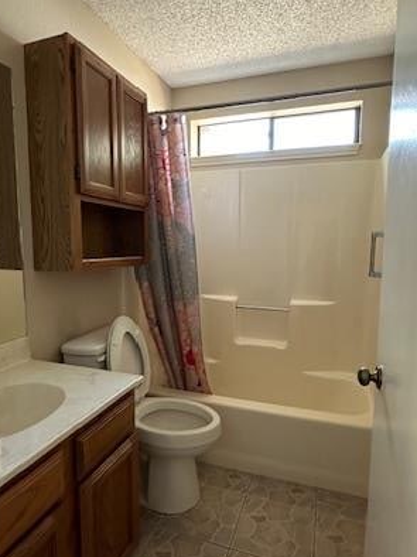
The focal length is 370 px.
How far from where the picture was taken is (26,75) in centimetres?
141

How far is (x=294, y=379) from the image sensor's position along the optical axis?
260cm

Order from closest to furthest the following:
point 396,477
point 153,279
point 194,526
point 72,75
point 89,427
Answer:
point 396,477
point 89,427
point 72,75
point 194,526
point 153,279

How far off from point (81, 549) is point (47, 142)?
4.57 feet

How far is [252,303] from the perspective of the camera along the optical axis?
2.70m

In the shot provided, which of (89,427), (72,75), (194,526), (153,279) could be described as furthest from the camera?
(153,279)

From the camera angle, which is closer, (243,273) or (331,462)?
(331,462)

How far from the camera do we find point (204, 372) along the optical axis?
2259 mm

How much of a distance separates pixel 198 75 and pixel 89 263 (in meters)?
1.68

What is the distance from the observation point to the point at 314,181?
2540 millimetres

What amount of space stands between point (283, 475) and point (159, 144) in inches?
78.0

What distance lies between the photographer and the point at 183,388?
7.43ft

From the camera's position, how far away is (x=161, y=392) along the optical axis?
221 centimetres

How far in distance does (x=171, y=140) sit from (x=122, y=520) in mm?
1858

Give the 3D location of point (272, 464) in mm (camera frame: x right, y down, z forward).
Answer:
(349, 1037, 2039)

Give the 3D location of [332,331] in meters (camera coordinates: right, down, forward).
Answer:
(0.84, 0.37, 2.53)

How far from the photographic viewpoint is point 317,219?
256 centimetres

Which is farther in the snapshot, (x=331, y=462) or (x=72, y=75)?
(x=331, y=462)

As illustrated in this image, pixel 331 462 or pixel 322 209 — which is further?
pixel 322 209

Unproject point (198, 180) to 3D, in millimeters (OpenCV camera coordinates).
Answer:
(-81, -734, 2757)

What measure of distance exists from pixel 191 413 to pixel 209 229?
4.46 ft

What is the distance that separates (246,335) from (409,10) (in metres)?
2.16

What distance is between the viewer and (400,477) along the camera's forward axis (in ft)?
2.61
